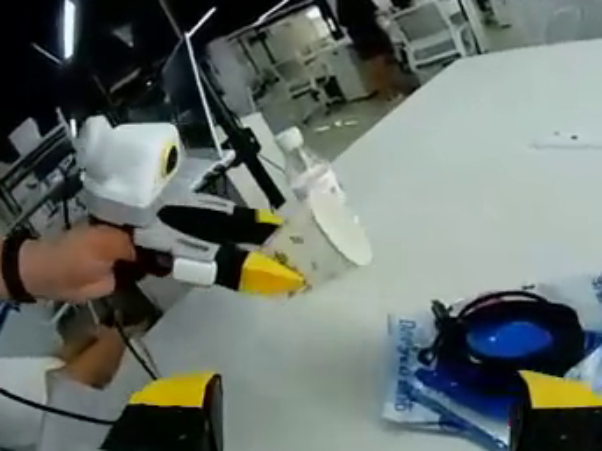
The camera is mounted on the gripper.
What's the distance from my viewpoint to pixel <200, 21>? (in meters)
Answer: 4.848 meters
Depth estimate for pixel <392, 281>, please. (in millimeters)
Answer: 405 millimeters
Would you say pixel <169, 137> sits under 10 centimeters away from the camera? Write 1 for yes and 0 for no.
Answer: 0
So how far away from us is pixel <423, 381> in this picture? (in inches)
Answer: 10.2 inches
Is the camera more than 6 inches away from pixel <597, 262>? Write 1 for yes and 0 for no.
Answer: 1
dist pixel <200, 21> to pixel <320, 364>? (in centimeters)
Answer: 572.0 centimeters
